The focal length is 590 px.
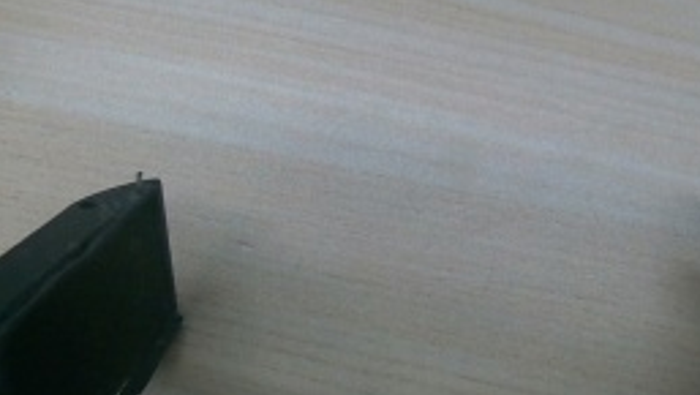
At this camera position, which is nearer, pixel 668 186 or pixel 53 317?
pixel 53 317

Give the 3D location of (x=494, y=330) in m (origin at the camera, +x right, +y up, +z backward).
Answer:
(0.024, -0.022, -0.096)

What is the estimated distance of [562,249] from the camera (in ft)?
0.330

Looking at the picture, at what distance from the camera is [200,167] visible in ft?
0.368

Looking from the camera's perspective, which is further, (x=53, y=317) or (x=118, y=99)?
(x=118, y=99)

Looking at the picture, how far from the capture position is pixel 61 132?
11.8 centimetres

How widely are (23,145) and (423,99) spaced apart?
0.252ft

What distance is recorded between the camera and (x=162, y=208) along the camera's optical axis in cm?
8.1

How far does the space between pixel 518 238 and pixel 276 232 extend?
42 mm

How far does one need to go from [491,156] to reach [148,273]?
0.206 feet

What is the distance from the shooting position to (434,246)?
0.336 ft

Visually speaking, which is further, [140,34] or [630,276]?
[140,34]

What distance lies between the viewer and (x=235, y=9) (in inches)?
5.01

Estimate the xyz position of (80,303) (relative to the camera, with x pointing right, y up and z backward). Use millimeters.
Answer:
(-28, -11, -65)

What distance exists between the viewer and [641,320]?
0.095 meters

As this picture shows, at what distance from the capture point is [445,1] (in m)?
0.124

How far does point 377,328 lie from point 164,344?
1.33 inches

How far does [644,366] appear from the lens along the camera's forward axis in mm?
92

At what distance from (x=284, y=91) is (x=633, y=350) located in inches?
3.08

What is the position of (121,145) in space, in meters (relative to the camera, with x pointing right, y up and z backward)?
(-0.043, 0.010, -0.115)

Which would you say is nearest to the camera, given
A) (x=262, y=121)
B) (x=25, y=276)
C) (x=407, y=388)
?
(x=25, y=276)

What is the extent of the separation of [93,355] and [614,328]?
7.6 centimetres

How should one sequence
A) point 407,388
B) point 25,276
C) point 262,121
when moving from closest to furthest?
point 25,276 → point 407,388 → point 262,121
